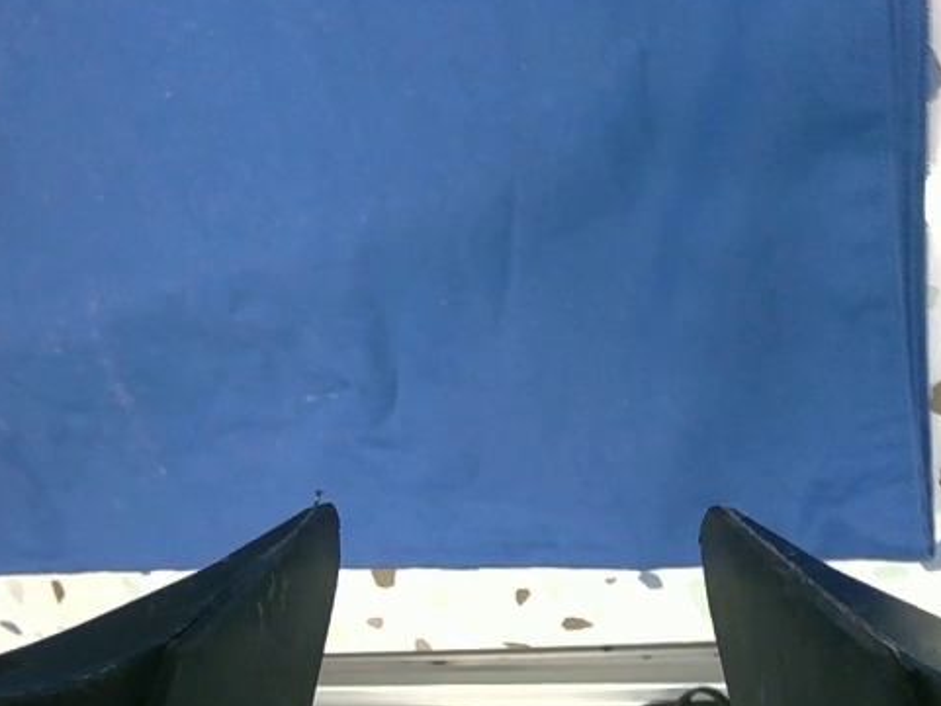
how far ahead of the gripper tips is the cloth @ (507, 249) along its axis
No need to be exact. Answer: Approximately 0.12 m.
